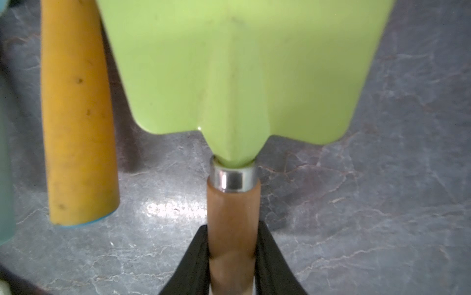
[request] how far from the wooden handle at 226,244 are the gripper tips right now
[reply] 1.1 in.
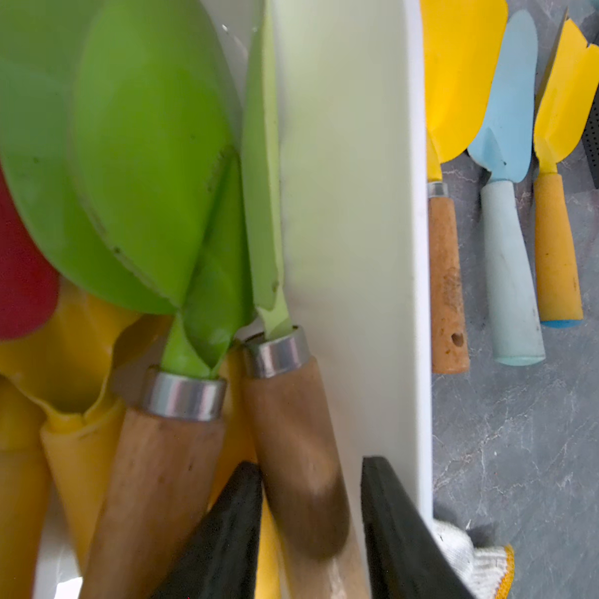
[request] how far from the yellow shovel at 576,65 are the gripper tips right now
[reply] 12.6 in.
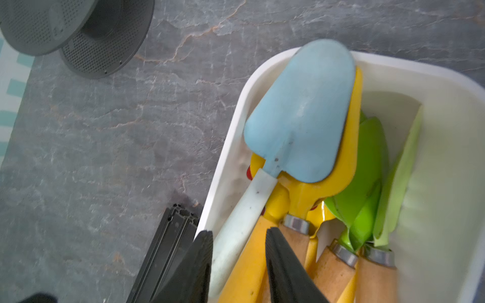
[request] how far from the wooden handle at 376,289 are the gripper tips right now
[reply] 4.1 in.
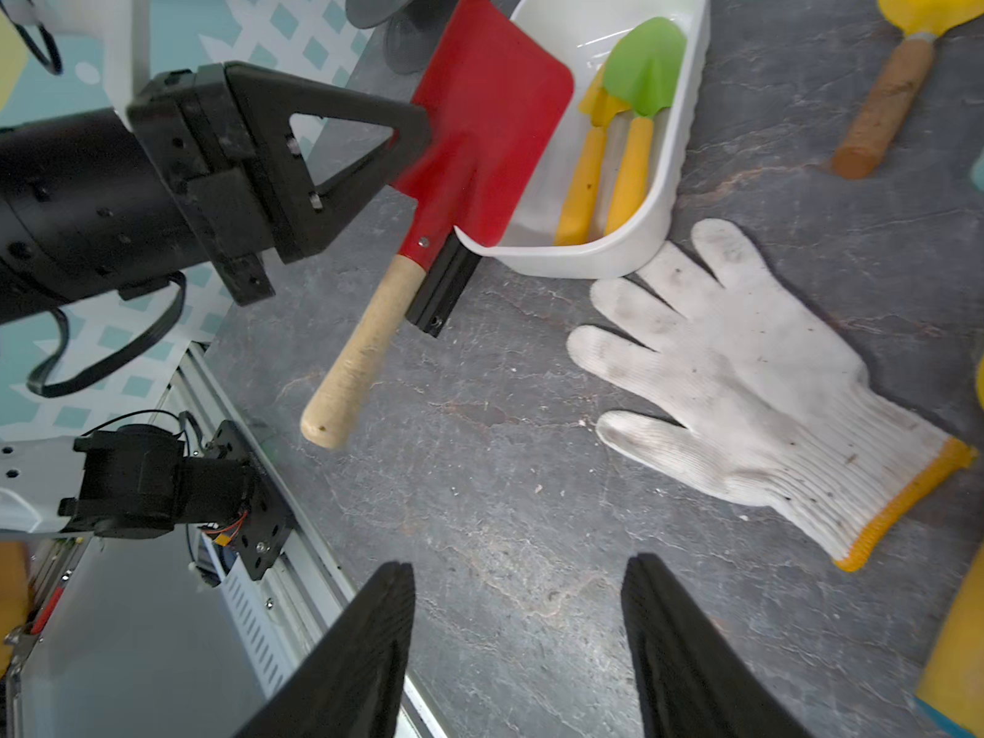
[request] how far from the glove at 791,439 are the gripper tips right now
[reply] 7.8 in.
